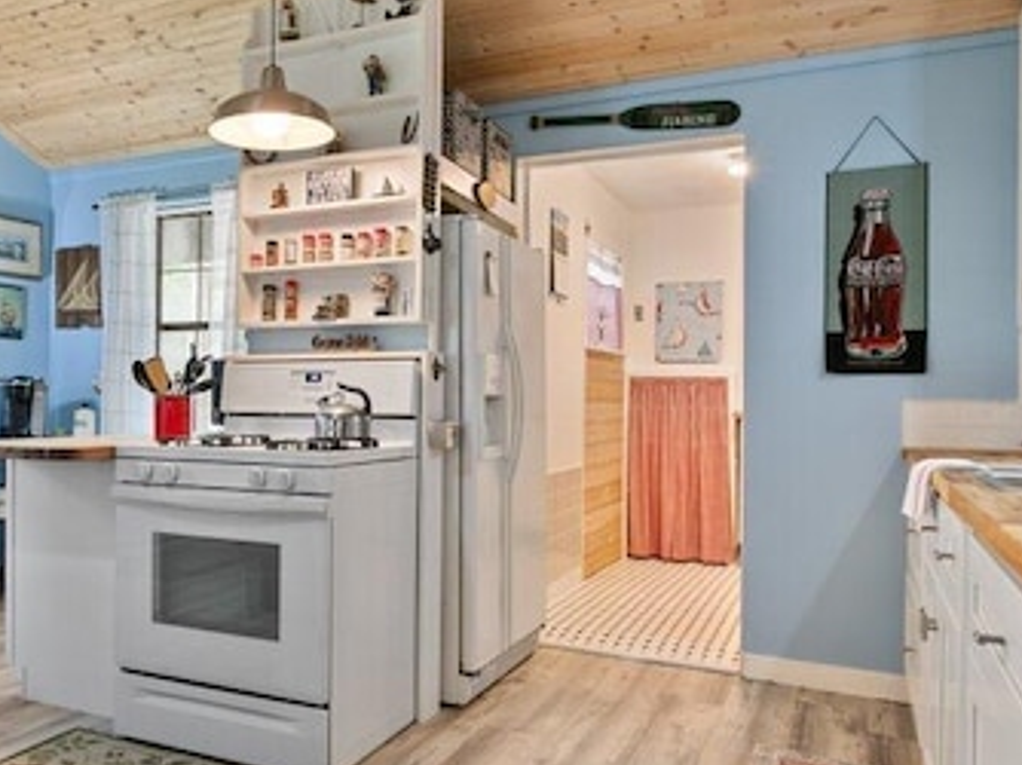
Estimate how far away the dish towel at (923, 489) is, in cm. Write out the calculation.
Edges: (967, 458), (909, 528)
Physical span ≈ 21.9 cm
Span in pixels = √((967 − 909)² + (528 − 458)²) = 91 px
Focal length ≈ 900 px
Distance = focal length × physical span ÷ span in pixels = 900 × 21.9 ÷ 91 = 216.6 cm
